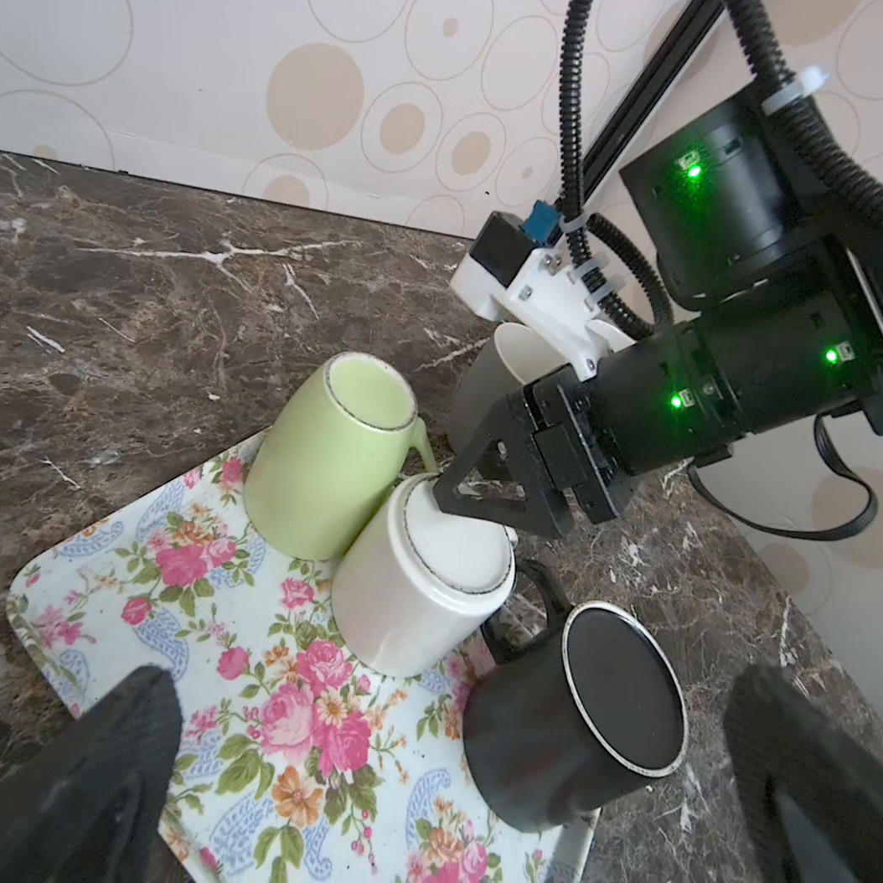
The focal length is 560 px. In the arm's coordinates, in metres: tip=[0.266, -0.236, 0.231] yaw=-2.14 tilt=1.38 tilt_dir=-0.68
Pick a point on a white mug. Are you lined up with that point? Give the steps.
White mug: pixel (417, 591)
Where the gripper would land, going straight down: below the picture
Gap right in the picture ~ 0.067 m
Gap up in the picture ~ 0.115 m
Picture right, in the arm's axes = (cos(yaw), sin(yaw)) = (cos(-2.14), sin(-2.14)) = (-0.539, -0.842)
Picture up, in the arm's axes = (-sin(yaw), cos(yaw)) = (0.842, -0.539)
Move = gap right * picture right + gap up * picture up = 0.067 * (-0.539, -0.842) + 0.115 * (0.842, -0.539) = (0.061, -0.118) m
New position = tip + move = (0.266, -0.236) + (0.061, -0.118) = (0.327, -0.354) m
Length of the move = sqrt(0.061**2 + (-0.118)**2) = 0.133 m
Lined up (within 0.02 m)? 0.133 >= 0.02, so no
